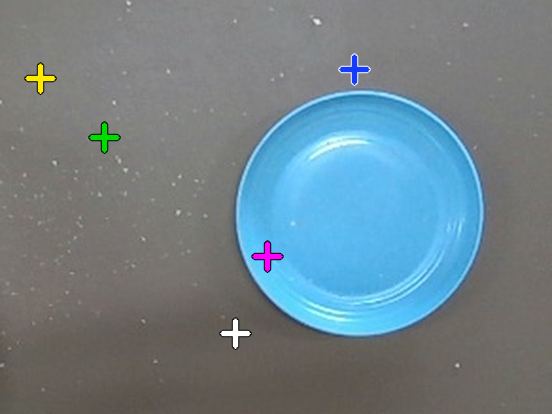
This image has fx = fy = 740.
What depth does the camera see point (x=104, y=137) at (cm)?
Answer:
Estimated at 59.8 centimetres.
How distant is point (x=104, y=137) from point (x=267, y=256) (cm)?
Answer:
Approximately 16.7 centimetres.
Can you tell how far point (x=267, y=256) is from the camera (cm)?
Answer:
60.5 centimetres from the camera.
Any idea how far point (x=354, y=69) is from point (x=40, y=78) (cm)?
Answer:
approx 25.9 centimetres
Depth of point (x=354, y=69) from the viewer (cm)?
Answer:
The camera is 60.9 centimetres from point (x=354, y=69).
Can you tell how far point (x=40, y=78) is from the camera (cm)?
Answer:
Somewhere near 59.0 centimetres.
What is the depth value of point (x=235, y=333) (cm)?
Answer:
62.1 centimetres, roughly.
